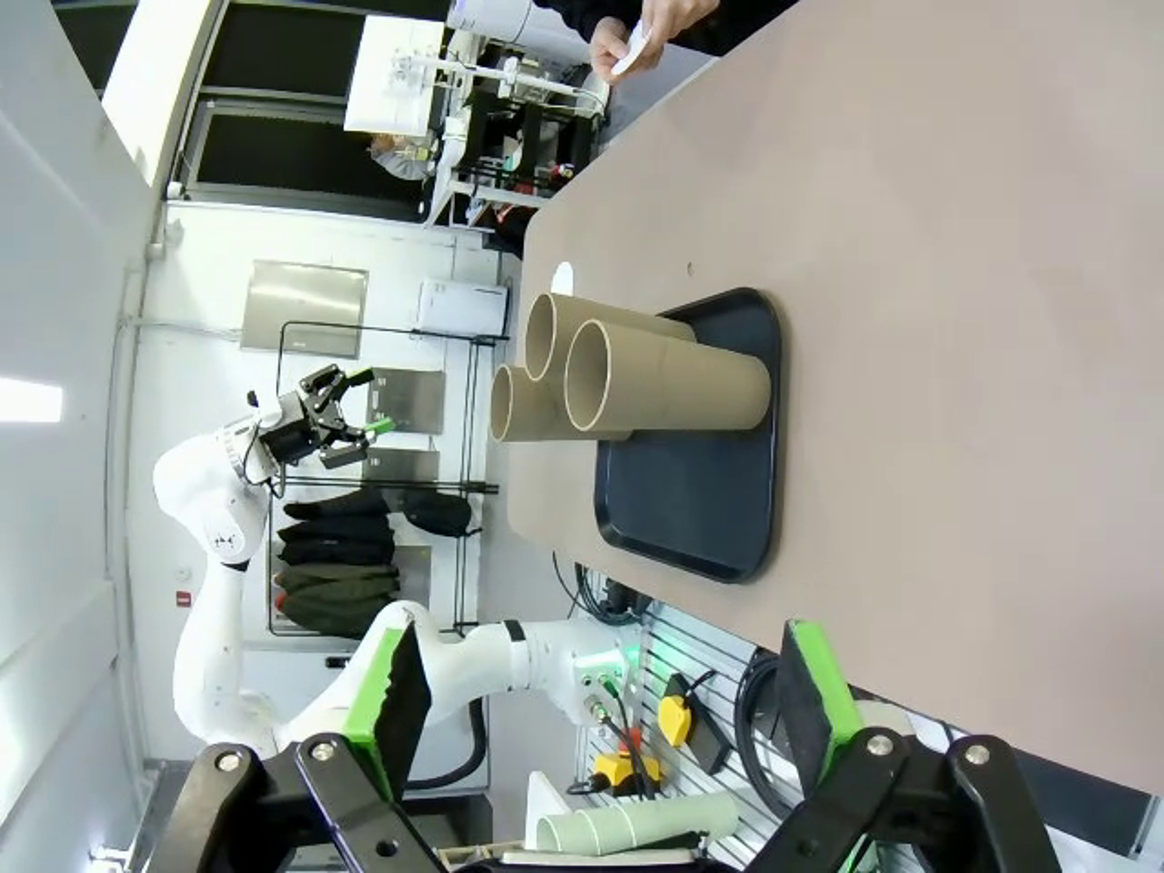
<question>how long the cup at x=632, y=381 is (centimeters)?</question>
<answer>17.0 centimeters</answer>
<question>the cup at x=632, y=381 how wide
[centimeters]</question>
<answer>7.1 centimeters</answer>
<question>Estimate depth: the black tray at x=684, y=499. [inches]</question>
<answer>25.9 inches</answer>
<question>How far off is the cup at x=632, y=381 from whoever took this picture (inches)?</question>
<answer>18.8 inches</answer>
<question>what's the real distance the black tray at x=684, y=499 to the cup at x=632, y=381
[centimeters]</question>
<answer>21.7 centimeters</answer>
